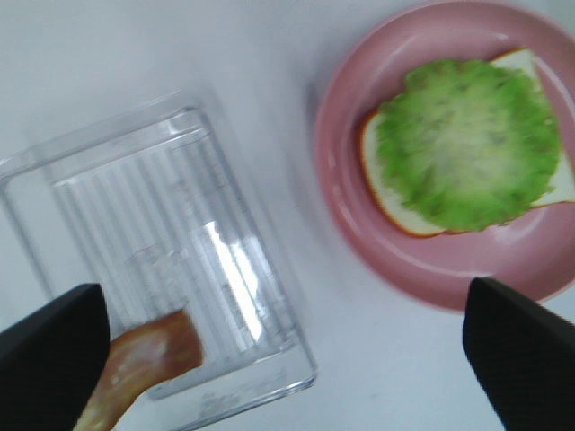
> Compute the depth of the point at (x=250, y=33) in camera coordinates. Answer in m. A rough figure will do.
The depth is 0.31 m.
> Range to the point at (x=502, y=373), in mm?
About 104 mm.
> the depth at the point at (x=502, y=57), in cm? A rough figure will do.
I'd estimate 29 cm.
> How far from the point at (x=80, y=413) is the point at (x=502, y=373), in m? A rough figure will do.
Roughly 0.10 m in a straight line.
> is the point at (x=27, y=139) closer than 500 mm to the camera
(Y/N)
Y.
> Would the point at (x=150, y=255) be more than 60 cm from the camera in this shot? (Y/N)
N.
